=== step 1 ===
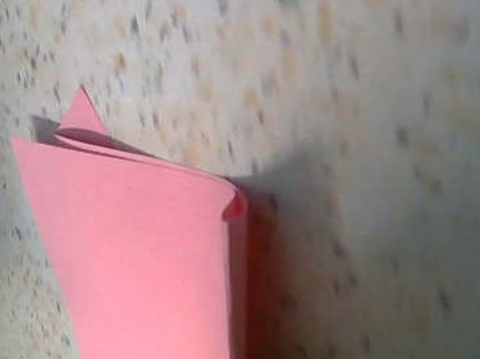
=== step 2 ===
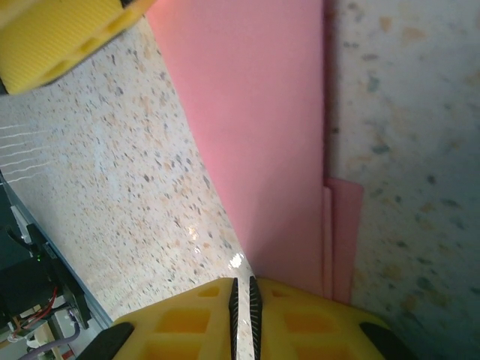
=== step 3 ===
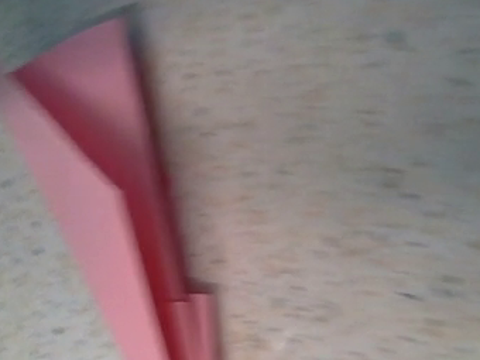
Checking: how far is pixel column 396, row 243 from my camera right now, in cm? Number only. 14.9
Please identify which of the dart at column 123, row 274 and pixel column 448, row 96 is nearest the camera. pixel column 448, row 96
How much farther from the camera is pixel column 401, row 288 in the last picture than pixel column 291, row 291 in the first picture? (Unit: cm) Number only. 7.1
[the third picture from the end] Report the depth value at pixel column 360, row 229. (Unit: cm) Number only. 6.5
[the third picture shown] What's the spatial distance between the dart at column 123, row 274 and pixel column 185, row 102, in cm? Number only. 6.5
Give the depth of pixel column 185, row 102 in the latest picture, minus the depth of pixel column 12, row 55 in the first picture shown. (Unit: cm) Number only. 5.8
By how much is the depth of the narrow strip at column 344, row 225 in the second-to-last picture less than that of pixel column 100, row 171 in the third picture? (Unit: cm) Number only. 13.4
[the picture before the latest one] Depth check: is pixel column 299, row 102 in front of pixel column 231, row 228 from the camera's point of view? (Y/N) Y
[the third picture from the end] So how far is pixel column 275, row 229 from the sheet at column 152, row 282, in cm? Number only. 4.1
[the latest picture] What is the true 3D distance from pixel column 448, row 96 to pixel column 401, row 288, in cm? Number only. 5.1
